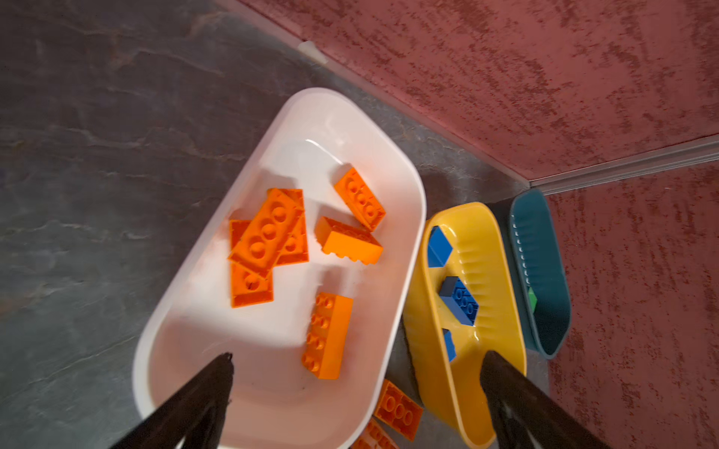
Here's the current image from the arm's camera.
> Which ways, and how much each, should the gripper shift so its fingertips land on the white container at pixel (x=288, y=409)?
(1) right by 5 cm, up by 13 cm, forward by 6 cm (2) left by 5 cm, up by 13 cm, forward by 6 cm (3) left by 5 cm, down by 13 cm, forward by 6 cm (4) right by 5 cm, down by 13 cm, forward by 6 cm
3
> Does the hand have to go higher or lower in its camera image to point at the yellow tub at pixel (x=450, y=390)?
(1) up (2) down
2
> How far ahead, along the approach direction, is the yellow tub from the gripper fingers?
(1) 9 cm (2) 16 cm
1
> Determine the axial distance between the fingertips and the orange lego at pixel (x=333, y=306).
(1) 11 cm (2) 6 cm
1
> If the end effector travels 29 cm straight along where it's pointed, does it stop short of the orange brick at pixel (x=355, y=194)?
(1) No (2) Yes
1
